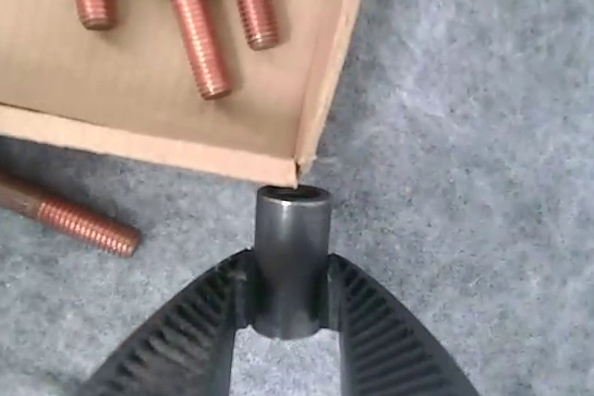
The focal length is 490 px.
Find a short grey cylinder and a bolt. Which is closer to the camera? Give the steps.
Short grey cylinder: pixel (293, 217), depth ~ 11.4 cm
Bolt: pixel (95, 8), depth ~ 14.1 cm
Depths: 11.4 < 14.1
Answer: short grey cylinder
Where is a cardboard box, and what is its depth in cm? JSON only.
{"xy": [49, 81], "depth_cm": 14.9}
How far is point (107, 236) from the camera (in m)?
0.144
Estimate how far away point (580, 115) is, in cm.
15.9
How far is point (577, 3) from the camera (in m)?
0.158
